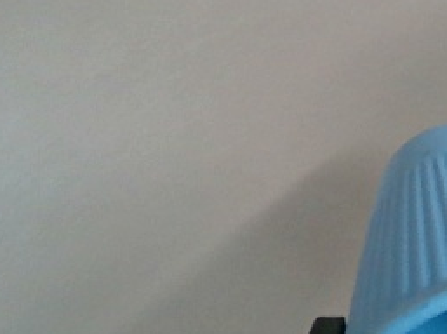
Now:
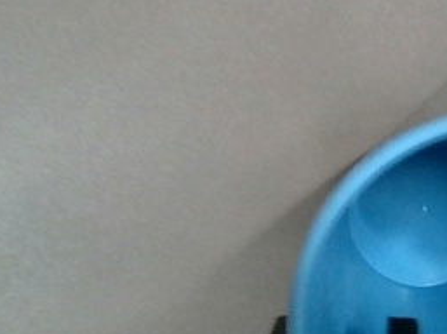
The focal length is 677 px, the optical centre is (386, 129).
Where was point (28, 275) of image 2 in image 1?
[305, 141]
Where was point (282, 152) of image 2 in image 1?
out of view
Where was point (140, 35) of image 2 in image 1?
out of view
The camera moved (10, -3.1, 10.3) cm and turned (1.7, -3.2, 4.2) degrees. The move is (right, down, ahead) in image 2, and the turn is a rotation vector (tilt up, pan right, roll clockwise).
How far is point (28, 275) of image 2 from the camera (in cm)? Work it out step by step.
In image 1: (305, 141)
Lens distortion: small
Corrected for the turn = (305, 141) rotated by (-1.7, 3.2, -4.2) degrees = (345, 165)
Shift in x = 345 − 28 = 317 px
Pixels from centre = 345 − 386 = -41 px
Depth = (focal length × move right − pixels from centre × move ahead) / shift = (677 × 10 − (-41) × 10.3) / 317 = (6770 − (-422.3)) / 317 = 7192.3 / 317 = 22.7 cm
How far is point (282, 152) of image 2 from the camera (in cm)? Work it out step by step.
In image 1: out of view, so can't triangulate
Depth by eye ≈ 22.5 cm
